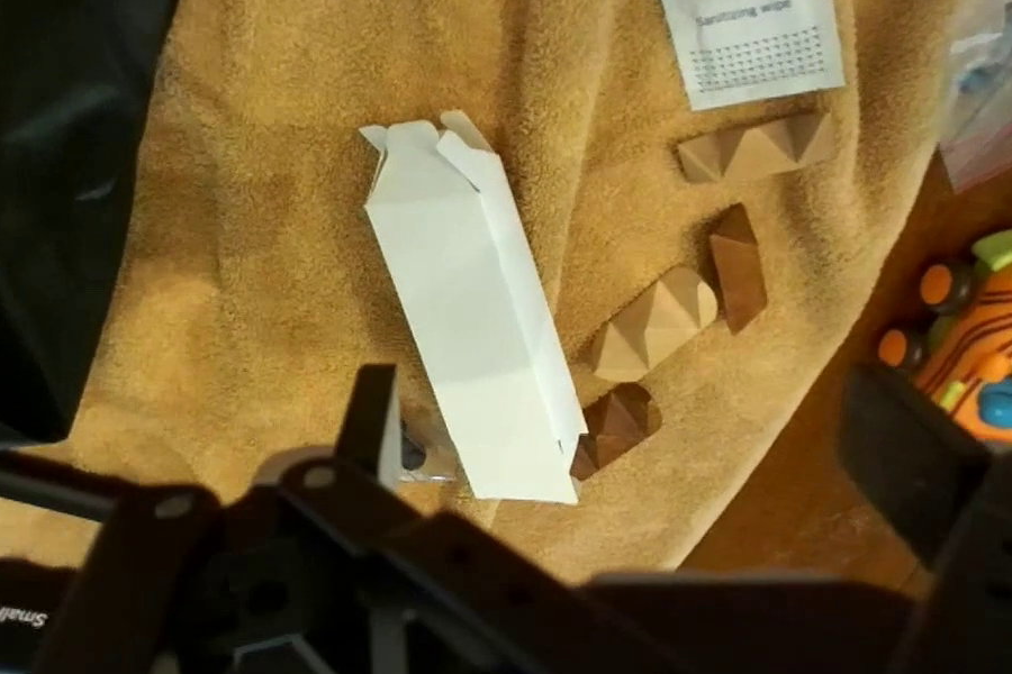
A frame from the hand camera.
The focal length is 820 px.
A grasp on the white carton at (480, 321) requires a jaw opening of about 6 cm.
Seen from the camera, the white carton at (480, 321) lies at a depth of 35 cm.
